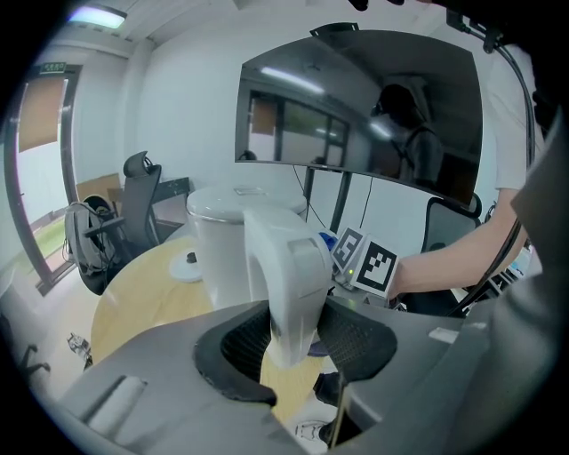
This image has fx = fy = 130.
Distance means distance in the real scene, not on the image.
What distance separates the point at [184, 310] from the point at [191, 152]? Tell me briefly.

Around 133.4 cm.

How far back from the lens is the point at [184, 310]? Tell me briefly.

Roughly 21.1 cm from the viewpoint.

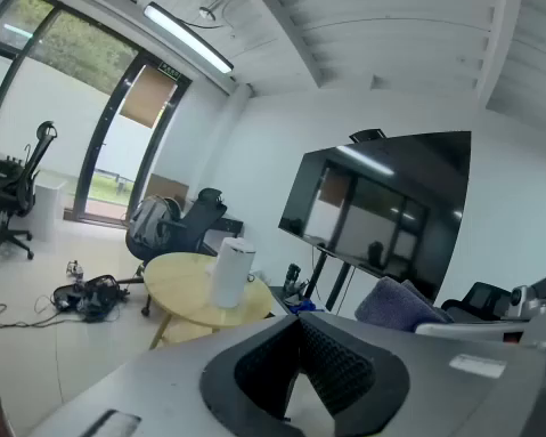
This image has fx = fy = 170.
What distance separates the point at [316, 252] from the point at [324, 212]? Tell me briefly.

Around 51.6 cm.

How far back from the lens is the point at [287, 85]? Tell me briefly.

Roughly 203.5 cm from the viewpoint.

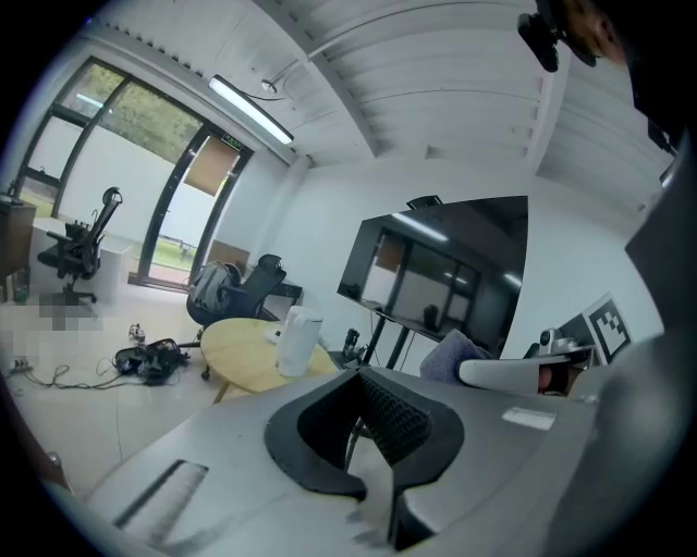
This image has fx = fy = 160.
What distance separates the point at [431, 199] from the point at [252, 233]? Tell me briefly.

Around 261.1 cm.

How far back from the lens is the point at [431, 134]? Tell me briefly.

Roughly 130.9 cm from the viewpoint.

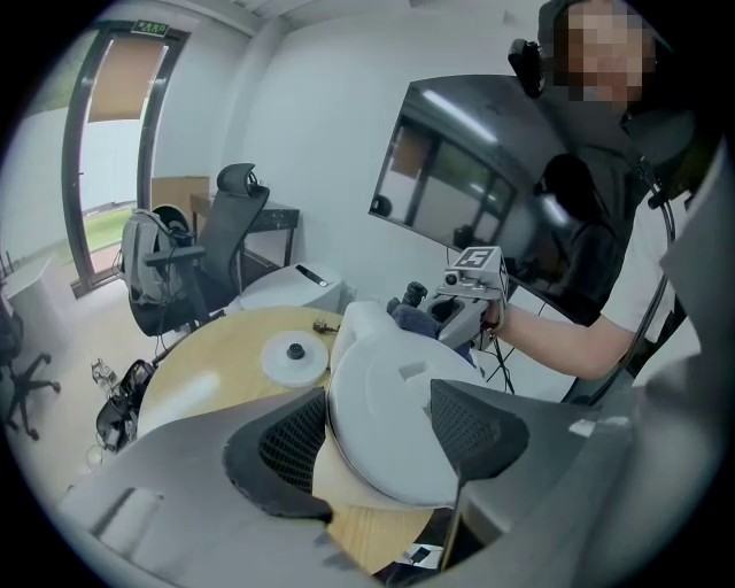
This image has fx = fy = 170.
What distance separates the point at [409, 254] from the point at [291, 268]? Tell me briefly.

Around 77.5 cm.

How far back from the lens is the point at [291, 268]? Tell me briefly.

Roughly 110.0 cm from the viewpoint.

